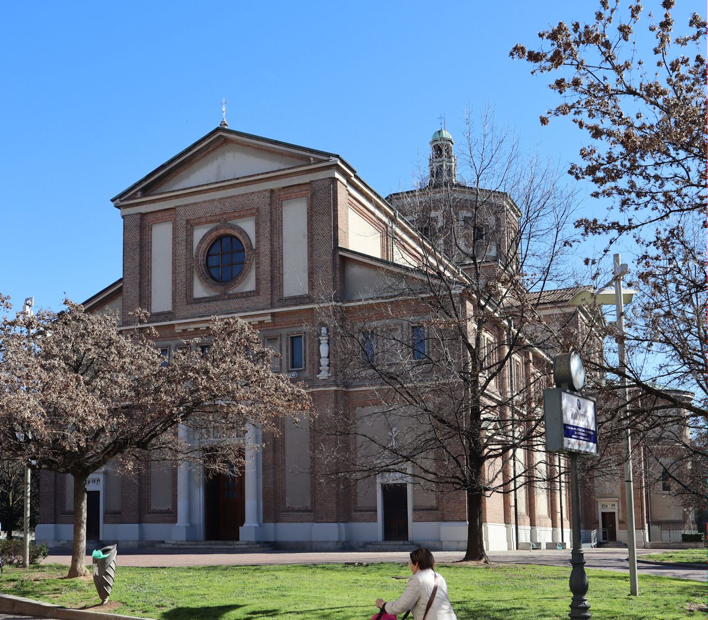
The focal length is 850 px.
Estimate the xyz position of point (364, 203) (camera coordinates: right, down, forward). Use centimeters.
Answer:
(49, -488, 3900)

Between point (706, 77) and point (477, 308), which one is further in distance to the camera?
point (477, 308)

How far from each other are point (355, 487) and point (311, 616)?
67.7 feet

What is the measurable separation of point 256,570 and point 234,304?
17.9 metres

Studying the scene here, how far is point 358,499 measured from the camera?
110 ft

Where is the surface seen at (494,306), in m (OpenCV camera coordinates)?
(4.30, -0.12, 26.02)

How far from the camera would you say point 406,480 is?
31984 millimetres

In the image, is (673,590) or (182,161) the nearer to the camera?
(673,590)

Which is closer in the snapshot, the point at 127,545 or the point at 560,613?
the point at 560,613

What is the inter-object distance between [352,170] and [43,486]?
2034 centimetres

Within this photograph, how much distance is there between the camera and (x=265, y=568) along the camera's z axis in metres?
21.2

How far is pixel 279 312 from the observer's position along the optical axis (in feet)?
117

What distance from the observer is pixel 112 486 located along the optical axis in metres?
37.8

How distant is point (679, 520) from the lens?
179 ft

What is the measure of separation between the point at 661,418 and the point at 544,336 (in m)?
13.3

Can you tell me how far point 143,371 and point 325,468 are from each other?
14762mm

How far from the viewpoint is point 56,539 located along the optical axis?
38.2 meters

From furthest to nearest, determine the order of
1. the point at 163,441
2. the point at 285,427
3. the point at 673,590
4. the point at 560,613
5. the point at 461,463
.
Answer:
the point at 285,427 > the point at 461,463 > the point at 163,441 > the point at 673,590 > the point at 560,613

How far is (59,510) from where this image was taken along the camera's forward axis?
38656 mm

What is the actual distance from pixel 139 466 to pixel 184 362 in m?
7.86

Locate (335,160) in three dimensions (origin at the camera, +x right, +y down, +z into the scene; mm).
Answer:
(-787, -6219, 35438)

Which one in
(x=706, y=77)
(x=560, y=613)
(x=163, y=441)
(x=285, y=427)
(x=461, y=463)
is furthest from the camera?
(x=285, y=427)

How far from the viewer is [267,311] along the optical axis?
35562 mm
